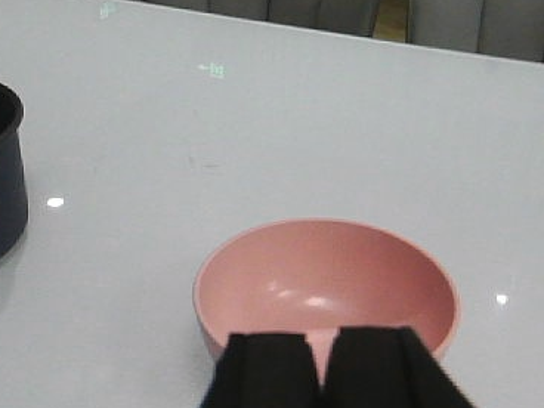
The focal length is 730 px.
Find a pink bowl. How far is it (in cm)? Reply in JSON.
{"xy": [311, 277], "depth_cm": 42.0}
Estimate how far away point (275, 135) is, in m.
0.660
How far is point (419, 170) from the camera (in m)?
0.616
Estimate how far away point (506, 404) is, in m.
0.387
